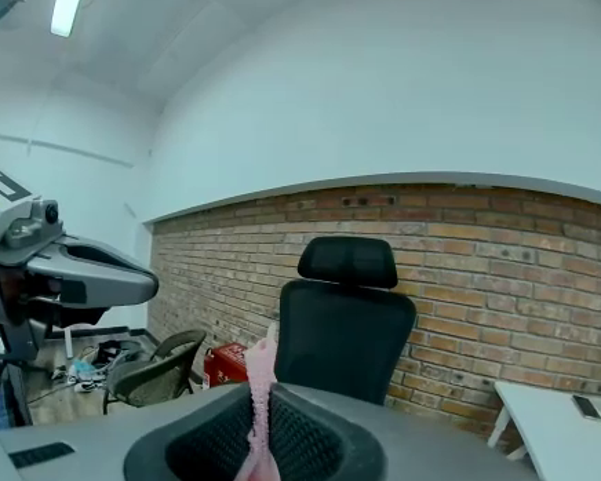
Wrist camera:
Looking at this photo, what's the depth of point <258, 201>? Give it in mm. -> 1508
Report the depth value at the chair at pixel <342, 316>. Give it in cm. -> 88.8
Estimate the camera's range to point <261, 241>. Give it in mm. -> 1419
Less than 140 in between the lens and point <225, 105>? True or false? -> True.
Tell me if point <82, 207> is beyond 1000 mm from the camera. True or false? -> True.
